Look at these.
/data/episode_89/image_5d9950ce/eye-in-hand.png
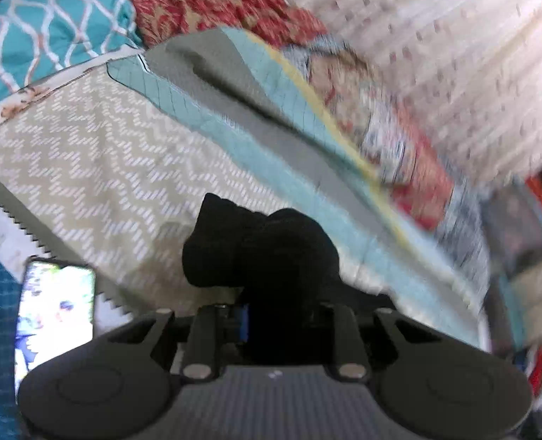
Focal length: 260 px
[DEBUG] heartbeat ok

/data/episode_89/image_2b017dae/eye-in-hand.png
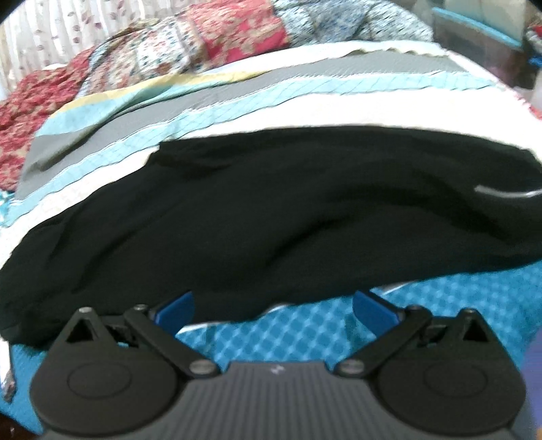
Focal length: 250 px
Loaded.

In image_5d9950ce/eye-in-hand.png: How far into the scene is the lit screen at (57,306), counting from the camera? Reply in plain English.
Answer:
Roughly 13.6 centimeters from the viewpoint.
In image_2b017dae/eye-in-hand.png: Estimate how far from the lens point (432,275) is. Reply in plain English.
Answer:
Looks like 16.9 centimeters.
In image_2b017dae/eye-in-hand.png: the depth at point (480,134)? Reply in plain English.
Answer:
Estimated at 24.7 centimeters.
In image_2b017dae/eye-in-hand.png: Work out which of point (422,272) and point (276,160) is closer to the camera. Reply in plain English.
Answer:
Point (422,272) is closer to the camera.
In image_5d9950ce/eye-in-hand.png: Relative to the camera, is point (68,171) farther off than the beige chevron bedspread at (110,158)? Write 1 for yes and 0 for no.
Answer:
0
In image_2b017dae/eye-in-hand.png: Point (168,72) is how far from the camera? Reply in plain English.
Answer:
Point (168,72) sits about 47.4 centimeters away.
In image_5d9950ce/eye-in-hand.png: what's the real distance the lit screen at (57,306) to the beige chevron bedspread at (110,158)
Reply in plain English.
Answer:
About 16.5 centimeters, straight-line.
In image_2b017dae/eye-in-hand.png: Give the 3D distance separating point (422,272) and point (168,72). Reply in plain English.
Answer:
About 63.2 centimeters.
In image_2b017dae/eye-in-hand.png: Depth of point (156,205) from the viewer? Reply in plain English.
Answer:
Roughly 24.9 centimeters from the viewpoint.
